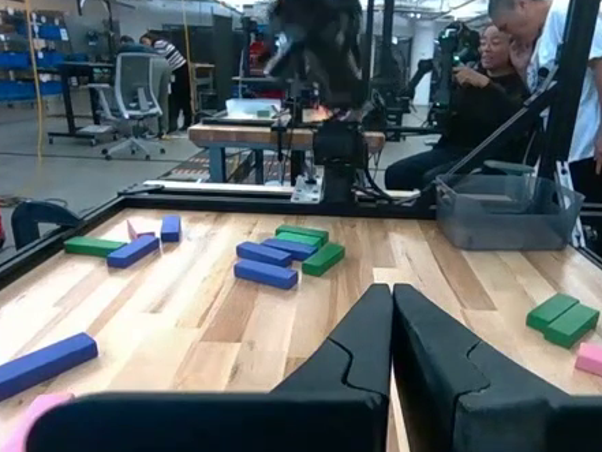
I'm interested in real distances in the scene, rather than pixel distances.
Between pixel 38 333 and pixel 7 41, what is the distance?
17.744 feet

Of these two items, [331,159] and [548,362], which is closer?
[548,362]

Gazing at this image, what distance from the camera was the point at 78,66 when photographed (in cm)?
485.1

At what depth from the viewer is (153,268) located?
0.570m

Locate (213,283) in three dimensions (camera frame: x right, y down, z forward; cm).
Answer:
(-10.0, 6.7, 53.0)

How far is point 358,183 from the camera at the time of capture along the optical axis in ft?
2.616

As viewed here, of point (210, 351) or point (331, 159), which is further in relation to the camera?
point (331, 159)

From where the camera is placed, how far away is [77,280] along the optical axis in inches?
21.13

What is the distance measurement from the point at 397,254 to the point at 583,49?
43.3cm

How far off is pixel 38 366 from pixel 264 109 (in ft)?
6.702

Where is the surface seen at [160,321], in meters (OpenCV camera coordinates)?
(-0.137, 0.094, 0.454)

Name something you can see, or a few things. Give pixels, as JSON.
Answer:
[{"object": "clear bin", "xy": [501, 208]}]

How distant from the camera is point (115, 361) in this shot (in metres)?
0.396

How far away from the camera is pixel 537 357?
1.267 feet

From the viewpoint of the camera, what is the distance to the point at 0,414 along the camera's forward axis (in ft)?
1.117

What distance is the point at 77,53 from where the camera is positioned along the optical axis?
4.883 meters

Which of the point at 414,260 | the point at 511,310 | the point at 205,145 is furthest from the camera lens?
the point at 205,145

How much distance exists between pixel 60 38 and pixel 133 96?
858mm
